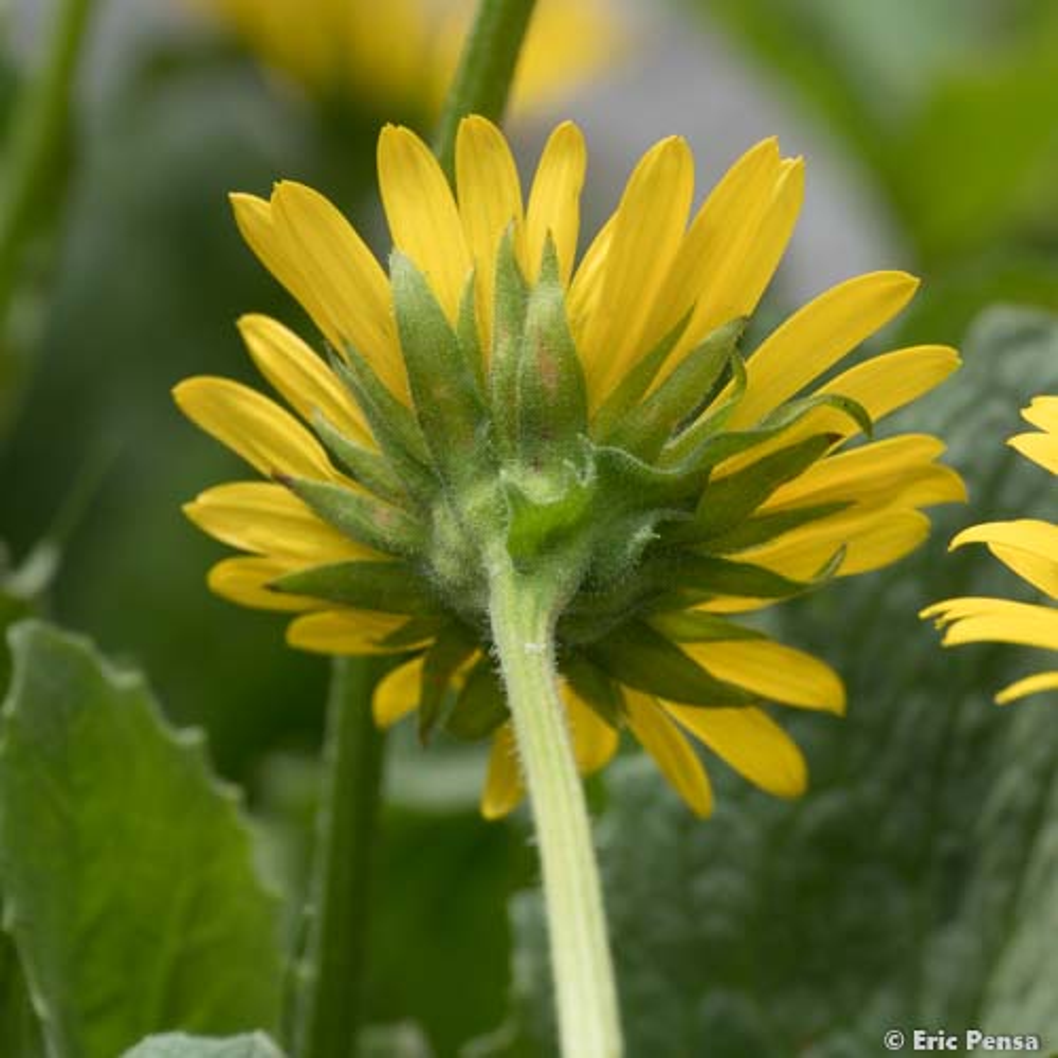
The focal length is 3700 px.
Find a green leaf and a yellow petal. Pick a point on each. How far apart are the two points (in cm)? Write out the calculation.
Green leaf: at (436, 373), depth ≈ 22.5 cm
Yellow petal: at (637, 261), depth ≈ 22.1 cm
Gap across the image ≈ 1.4 cm
Depth gap = 22.5 - 22.1 = 0.4 cm
Distance = √(gap across the image² + depth gap²) = √(1.4² + 0.4²) = 1.5 cm
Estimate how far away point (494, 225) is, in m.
0.223
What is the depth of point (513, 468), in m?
0.225
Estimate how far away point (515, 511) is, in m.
0.222
